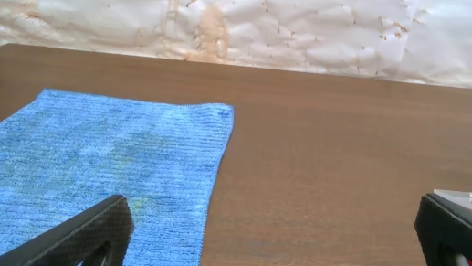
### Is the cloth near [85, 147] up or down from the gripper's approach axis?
down

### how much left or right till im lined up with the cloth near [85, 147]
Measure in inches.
left 9.2 inches

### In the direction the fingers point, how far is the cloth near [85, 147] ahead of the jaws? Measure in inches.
8.2 inches

